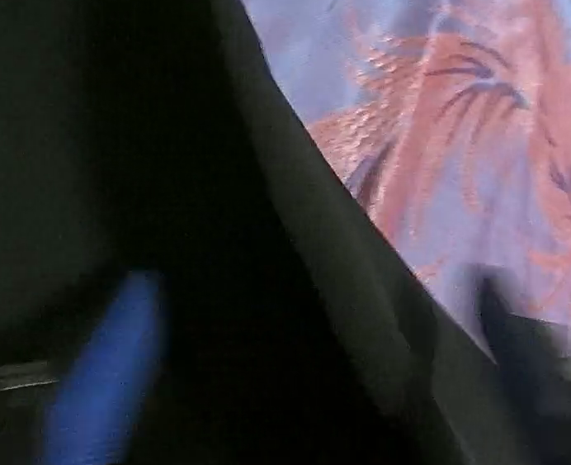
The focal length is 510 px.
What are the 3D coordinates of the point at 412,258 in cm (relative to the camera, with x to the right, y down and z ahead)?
(4.6, 1.0, 18.3)

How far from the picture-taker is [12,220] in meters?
0.11

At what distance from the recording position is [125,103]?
0.399ft

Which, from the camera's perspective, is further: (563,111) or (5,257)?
(563,111)

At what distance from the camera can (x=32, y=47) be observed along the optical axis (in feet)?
0.36

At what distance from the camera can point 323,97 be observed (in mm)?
160

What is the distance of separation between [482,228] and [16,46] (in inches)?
7.23

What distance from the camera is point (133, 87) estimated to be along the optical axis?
12.2cm

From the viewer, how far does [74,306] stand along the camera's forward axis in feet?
0.37

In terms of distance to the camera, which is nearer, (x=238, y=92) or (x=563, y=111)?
(x=238, y=92)

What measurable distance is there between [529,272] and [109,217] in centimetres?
19.3

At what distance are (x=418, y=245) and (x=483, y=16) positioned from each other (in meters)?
0.11

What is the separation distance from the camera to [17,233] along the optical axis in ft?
0.35

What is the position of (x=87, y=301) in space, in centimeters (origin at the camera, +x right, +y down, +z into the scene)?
(-4.7, 1.8, 11.5)

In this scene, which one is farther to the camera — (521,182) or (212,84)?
(521,182)

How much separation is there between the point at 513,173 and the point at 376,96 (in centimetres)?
8.9

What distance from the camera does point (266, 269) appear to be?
4.89 inches

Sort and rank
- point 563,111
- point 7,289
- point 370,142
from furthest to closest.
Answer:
point 563,111 → point 370,142 → point 7,289

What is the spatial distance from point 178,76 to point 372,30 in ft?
0.27

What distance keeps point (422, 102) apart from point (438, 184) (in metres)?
0.03

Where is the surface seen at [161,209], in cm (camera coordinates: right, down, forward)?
(-3.1, -0.5, 12.5)

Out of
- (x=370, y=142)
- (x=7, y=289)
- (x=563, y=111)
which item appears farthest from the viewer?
(x=563, y=111)

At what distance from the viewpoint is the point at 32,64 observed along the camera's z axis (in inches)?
4.29
